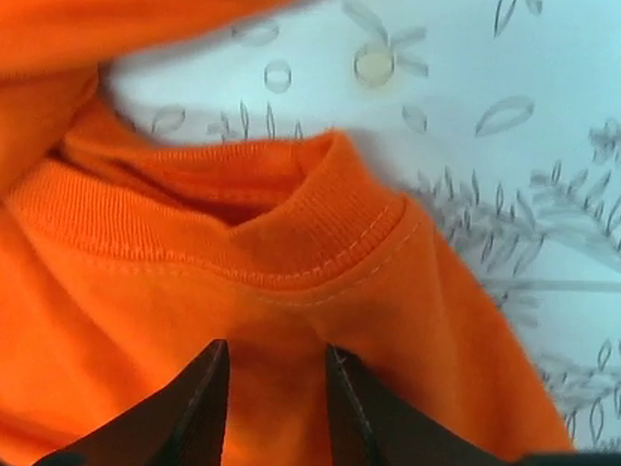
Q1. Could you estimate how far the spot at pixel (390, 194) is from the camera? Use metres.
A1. 0.129 metres

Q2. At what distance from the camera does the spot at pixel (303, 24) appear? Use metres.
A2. 0.133 metres

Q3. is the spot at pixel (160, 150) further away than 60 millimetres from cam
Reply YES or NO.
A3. YES

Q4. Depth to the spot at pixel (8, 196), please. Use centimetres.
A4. 15.3 centimetres

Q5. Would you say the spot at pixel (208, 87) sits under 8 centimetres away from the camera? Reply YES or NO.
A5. NO

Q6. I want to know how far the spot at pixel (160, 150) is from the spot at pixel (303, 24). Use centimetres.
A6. 4.5 centimetres

